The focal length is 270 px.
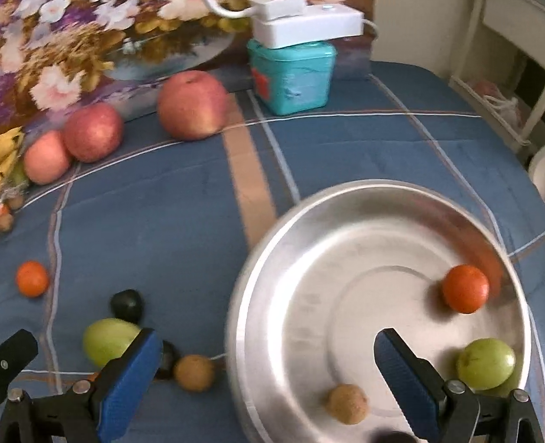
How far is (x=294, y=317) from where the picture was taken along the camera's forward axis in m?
0.173

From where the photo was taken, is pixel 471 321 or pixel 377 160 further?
pixel 377 160

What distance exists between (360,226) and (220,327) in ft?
0.430

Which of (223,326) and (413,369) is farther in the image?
(223,326)

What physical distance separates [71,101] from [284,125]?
293 millimetres

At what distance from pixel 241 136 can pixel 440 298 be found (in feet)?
0.800

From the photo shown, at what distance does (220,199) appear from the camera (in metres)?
0.222

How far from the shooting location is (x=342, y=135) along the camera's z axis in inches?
10.71

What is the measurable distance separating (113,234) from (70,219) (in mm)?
71

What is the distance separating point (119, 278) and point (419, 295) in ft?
0.800

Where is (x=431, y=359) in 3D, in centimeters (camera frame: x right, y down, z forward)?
(12.1, 9.9, 15.3)

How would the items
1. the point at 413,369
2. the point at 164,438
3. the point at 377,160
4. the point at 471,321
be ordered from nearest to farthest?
the point at 413,369, the point at 164,438, the point at 471,321, the point at 377,160

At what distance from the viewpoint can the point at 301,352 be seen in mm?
161

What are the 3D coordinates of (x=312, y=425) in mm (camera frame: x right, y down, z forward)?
(27, 129, 132)

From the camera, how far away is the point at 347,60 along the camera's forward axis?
1.086ft

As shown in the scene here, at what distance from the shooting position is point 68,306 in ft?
0.579

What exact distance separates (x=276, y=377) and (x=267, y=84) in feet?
0.937

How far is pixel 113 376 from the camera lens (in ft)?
0.204

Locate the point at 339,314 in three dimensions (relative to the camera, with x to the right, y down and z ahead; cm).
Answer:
(4.8, 6.5, 17.6)

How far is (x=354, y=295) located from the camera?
183mm

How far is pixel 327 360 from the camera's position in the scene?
158 millimetres

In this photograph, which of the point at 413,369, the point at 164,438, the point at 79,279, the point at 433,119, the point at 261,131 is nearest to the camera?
the point at 413,369
